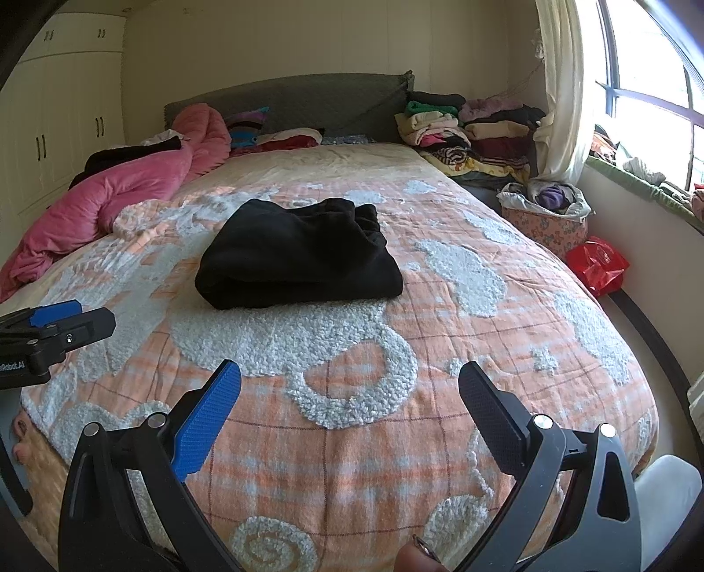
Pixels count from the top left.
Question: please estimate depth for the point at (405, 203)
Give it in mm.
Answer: 543 mm.

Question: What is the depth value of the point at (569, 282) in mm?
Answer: 299 mm.

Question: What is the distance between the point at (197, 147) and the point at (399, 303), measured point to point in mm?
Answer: 1584 mm.

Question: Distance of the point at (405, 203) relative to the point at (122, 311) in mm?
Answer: 542 mm.

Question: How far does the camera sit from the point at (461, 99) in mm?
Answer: 1358 mm.

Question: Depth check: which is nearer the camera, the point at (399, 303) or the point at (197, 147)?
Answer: The point at (399, 303).

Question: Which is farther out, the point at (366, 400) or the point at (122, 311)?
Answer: The point at (122, 311).

